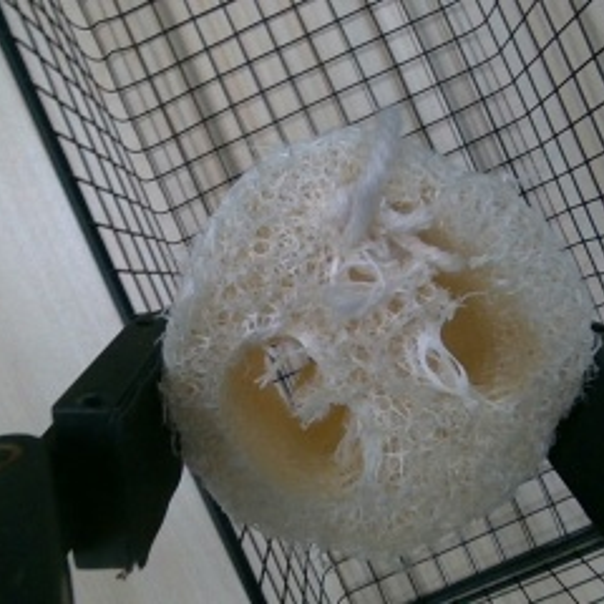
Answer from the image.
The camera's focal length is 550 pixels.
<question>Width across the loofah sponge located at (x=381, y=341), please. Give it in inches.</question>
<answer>I'd put it at 2.1 inches.</answer>
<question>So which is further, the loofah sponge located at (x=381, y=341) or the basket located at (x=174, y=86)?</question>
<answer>The basket is the more distant one.</answer>
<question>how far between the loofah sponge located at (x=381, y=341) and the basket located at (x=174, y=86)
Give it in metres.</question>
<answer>Roughly 0.185 metres in a straight line.</answer>
